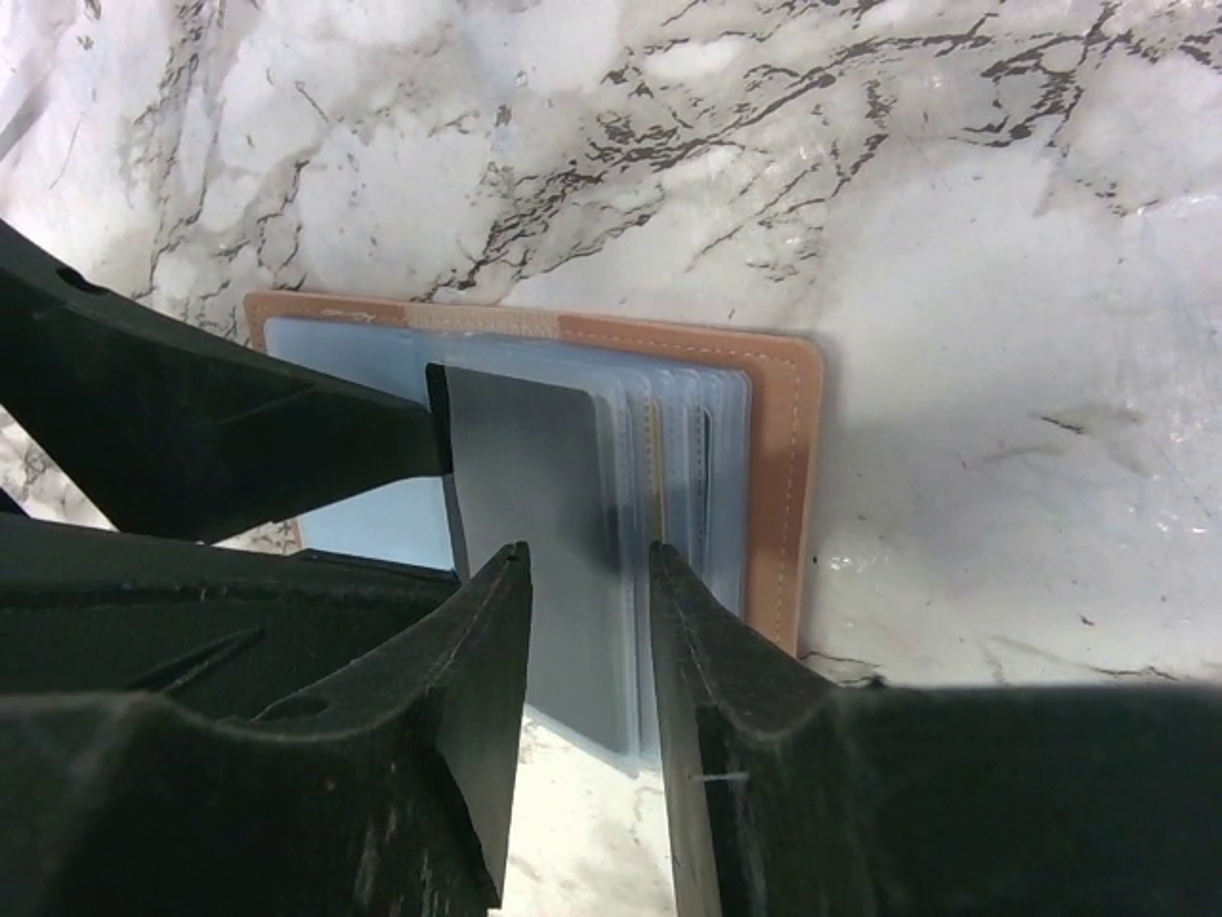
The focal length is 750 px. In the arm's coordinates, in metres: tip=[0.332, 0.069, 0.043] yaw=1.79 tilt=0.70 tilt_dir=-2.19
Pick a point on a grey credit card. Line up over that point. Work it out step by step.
Grey credit card: pixel (527, 482)
Going straight down, the gripper lands at: (595, 555)
Error right in the image ≈ -0.018 m
Error up in the image ≈ 0.011 m
Image right, in the arm's axes = (cos(yaw), sin(yaw)) = (cos(1.79), sin(1.79)) = (-0.217, 0.976)
Image up, in the arm's axes = (-sin(yaw), cos(yaw)) = (-0.976, -0.217)
Move = error right * image right + error up * image up = -0.018 * (-0.217, 0.976) + 0.011 * (-0.976, -0.217) = (-0.007, -0.020) m
Target = tip + move = (0.332, 0.069) + (-0.007, -0.020) = (0.325, 0.049) m
Distance to move = sqrt((-0.007)^2 + (-0.020)^2) = 0.021 m
Lined up to begin with (within 0.02 m)? 0.021 >= 0.02, so no
